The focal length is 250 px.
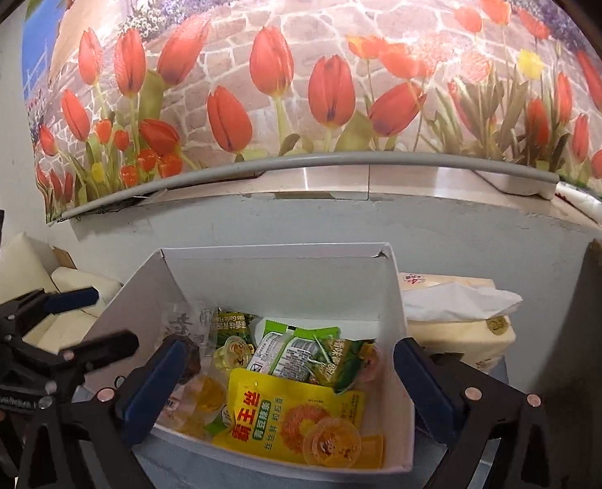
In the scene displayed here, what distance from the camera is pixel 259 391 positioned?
18.6 centimetres

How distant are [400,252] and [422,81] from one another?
25.2 centimetres

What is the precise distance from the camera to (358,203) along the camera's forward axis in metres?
0.35

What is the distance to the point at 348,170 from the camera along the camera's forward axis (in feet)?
1.41

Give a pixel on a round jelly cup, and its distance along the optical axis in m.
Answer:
[332, 440], 0.150 m

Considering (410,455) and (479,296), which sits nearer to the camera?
(410,455)

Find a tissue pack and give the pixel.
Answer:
(459,312)

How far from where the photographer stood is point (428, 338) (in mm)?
193

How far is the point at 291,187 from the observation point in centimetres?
38.8

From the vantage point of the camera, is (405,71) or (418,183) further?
(418,183)

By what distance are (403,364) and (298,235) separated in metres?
0.32

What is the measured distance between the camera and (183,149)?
345mm

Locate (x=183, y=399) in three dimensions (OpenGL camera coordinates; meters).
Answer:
(-0.130, -0.171, -0.220)

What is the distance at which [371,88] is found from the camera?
26.1 cm

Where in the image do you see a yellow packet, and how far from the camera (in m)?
(291, 411), 0.175 m

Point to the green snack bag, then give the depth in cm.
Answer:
(339,366), 22.1 cm

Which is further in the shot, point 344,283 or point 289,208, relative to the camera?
point 289,208

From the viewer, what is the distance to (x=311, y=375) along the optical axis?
0.22m

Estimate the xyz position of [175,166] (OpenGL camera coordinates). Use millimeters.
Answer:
(-202, 132, -363)

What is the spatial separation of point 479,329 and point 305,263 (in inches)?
7.61

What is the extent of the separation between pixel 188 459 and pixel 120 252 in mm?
616
